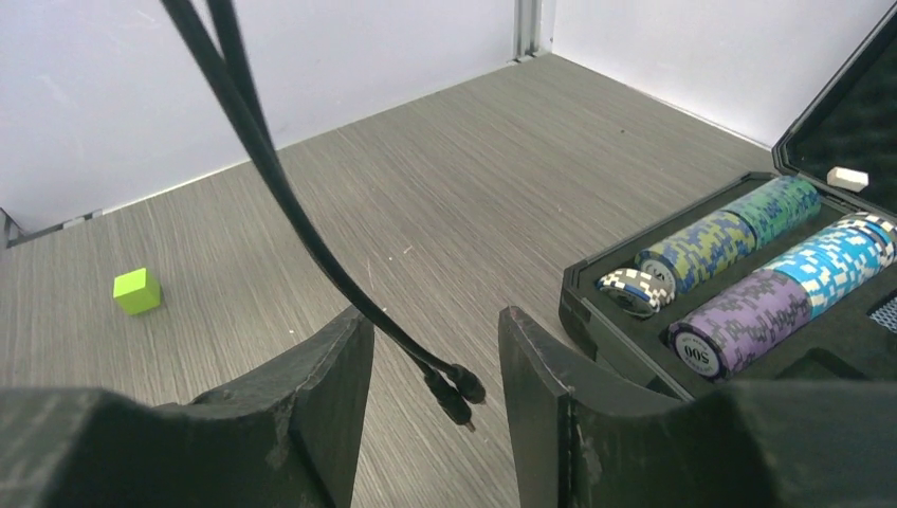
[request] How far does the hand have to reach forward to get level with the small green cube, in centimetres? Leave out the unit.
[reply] 13.5
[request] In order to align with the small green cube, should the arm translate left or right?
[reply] left
